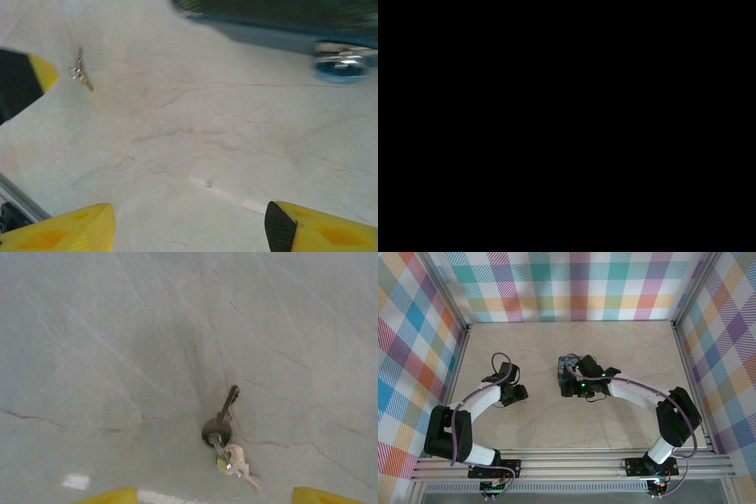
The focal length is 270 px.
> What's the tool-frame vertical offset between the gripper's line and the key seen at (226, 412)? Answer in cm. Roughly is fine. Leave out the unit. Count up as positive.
1
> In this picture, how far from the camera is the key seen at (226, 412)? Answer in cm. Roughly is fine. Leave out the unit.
13
